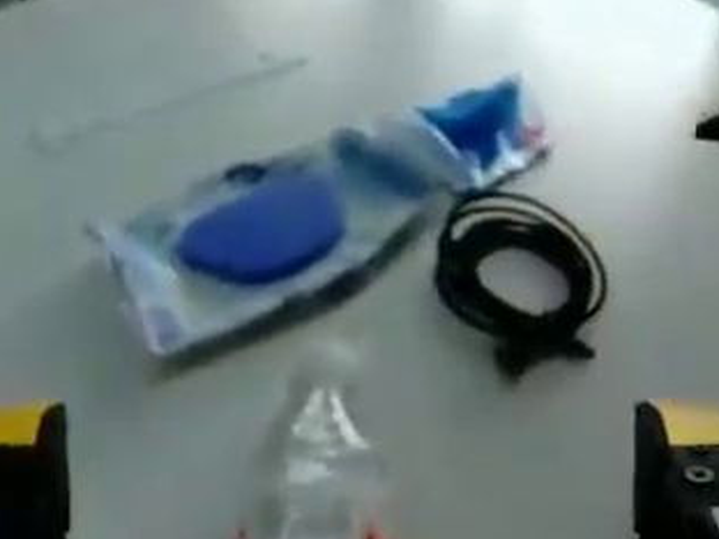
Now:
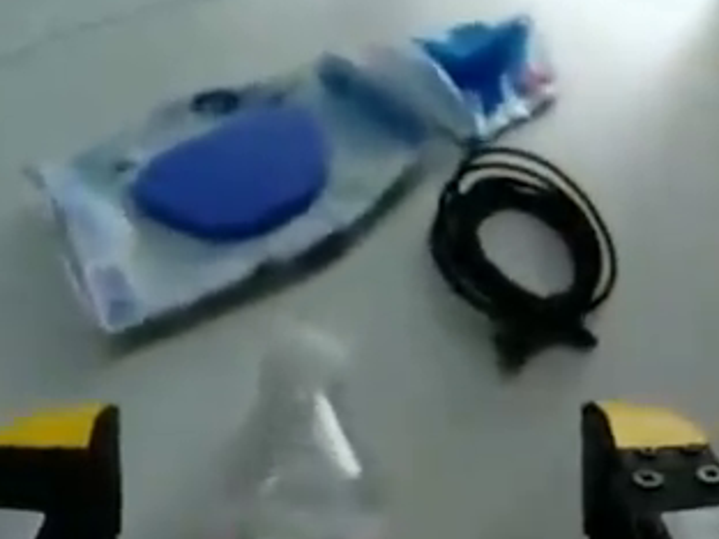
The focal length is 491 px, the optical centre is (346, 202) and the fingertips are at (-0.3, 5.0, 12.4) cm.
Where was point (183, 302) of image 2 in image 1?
[220, 331]
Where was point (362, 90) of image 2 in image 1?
[373, 156]
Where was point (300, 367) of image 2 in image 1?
[320, 372]
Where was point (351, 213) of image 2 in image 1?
[362, 255]
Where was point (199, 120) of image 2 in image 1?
[231, 189]
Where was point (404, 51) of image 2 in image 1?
[408, 119]
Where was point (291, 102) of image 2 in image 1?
[310, 170]
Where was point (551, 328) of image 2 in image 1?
[549, 342]
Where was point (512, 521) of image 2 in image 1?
[518, 512]
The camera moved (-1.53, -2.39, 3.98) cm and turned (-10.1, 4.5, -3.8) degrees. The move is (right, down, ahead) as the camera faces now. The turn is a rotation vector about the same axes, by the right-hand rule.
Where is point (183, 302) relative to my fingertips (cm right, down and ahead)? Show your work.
Match in image 1: (220, 331)
Lens distortion: small
Corrected for the turn = (220, 331) rotated by (10.1, -4.5, 3.8) degrees = (177, 234)
Parallax in y = 234 − 302 = -68 px
Pixels from centre = 234 − 202 = 32 px
Depth = (focal length × move down − pixels from centre × move ahead) ÷ parallax = (491 × (-2.39) − 32 × 3.98) ÷ (-68) = (-1173.49 − 127.36) ÷ (-68) = -1300.85 ÷ (-68) = 19.1 cm
Right of the camera ≈ -6.7 cm
Down from the camera ≈ 4.1 cm
From the fingertips = (right, down, depth) − fingertips = (-6.7, 4.1, 19.1) − (-0.3, 5.0, 12.4) = (-6.4, -0.9, 6.7) cm
Would closing now pinch that exact spot? no
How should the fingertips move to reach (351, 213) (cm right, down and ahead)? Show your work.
Match in image 1: (362, 255)
Lens distortion: small
Corrected for the turn = (362, 255) rotated by (10.1, -4.5, 3.8) degrees = (323, 168)
Parallax in y = 168 − 213 = -45 px
Pixels from centre = 168 − 202 = -34 px
Depth = (focal length × move down − pixels from centre × move ahead) ÷ parallax = (491 × (-2.39) − (-34) × 3.98) ÷ (-45) = (-1173.49 − (-135.32)) ÷ (-45) = -1038.17 ÷ (-45) = 23.1 cm
Right of the camera = (x − centre x) × depth ÷ focal length = (351 − 346) × 23.1 ÷ 491 = 0.2 cm
Down from the camera = (y − centre y) × depth ÷ focal length = (213 − 202) × 23.1 ÷ 491 = 0.5 cm
From the fingertips = (right, down, depth) − fingertips = (0.2, 0.5, 23.1) − (-0.3, 5.0, 12.4) = (0.5, -4.5, 10.7) cm
Would closing now pinch that exact spot? no
